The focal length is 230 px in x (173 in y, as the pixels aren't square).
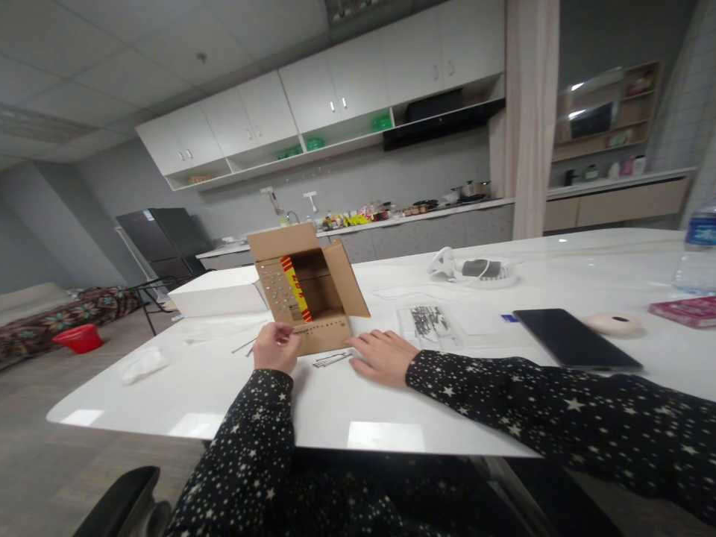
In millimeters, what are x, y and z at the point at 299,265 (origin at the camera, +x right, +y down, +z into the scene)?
(-171, -13, 661)

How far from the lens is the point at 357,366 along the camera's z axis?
38.0cm

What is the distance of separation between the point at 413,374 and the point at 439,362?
0.042m

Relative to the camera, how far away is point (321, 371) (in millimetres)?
396

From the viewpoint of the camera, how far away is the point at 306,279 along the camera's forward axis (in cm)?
65.3

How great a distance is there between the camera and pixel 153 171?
239.2cm

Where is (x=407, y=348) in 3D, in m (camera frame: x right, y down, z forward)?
(0.075, 0.165, 0.372)

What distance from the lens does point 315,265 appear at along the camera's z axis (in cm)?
62.1

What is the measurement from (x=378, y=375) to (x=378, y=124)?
106.27 inches

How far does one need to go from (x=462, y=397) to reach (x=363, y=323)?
0.885 feet

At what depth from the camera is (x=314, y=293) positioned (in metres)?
0.649

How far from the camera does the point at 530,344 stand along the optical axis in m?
0.406

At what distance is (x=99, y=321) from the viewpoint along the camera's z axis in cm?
335.2

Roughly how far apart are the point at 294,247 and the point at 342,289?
0.159 metres

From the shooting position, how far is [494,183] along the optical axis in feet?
8.135

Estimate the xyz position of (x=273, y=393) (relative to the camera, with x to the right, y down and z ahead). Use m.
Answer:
(-0.116, 0.228, 0.305)

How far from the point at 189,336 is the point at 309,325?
0.420m

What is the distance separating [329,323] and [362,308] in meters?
0.102
